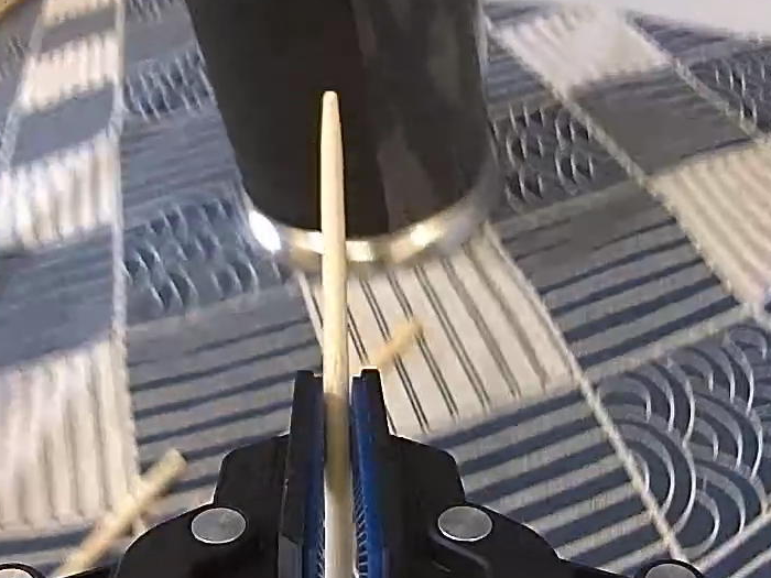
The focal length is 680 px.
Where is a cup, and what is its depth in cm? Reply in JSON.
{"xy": [325, 11], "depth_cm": 19.1}
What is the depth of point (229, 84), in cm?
23.0
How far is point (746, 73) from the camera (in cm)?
30.5
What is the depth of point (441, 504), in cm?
8.6
